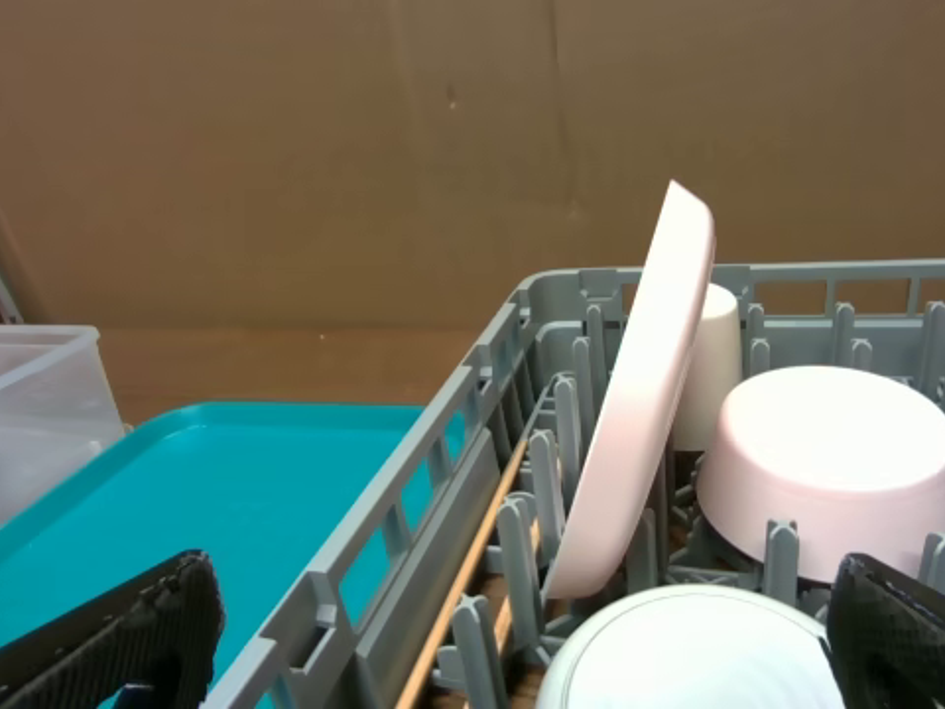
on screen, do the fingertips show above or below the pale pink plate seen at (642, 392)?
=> below
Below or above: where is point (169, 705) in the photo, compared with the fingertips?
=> below
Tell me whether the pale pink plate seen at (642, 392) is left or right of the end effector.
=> right
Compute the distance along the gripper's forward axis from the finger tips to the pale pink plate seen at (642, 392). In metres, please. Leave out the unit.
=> 0.115
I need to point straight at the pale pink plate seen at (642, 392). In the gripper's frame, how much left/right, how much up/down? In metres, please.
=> right by 0.039; down by 0.029
